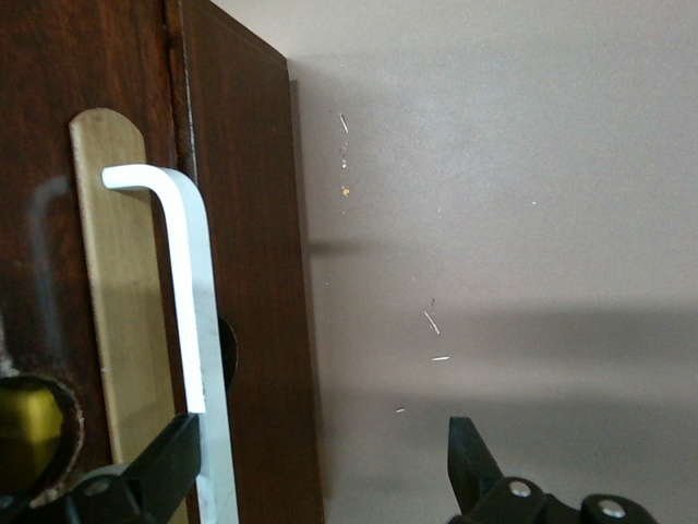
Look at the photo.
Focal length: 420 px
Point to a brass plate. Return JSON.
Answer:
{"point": [113, 296]}
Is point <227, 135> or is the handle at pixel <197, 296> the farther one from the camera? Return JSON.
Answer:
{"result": "point <227, 135>"}
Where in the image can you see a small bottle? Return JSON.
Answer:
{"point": null}
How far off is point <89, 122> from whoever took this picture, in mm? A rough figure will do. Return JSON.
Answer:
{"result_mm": 139}
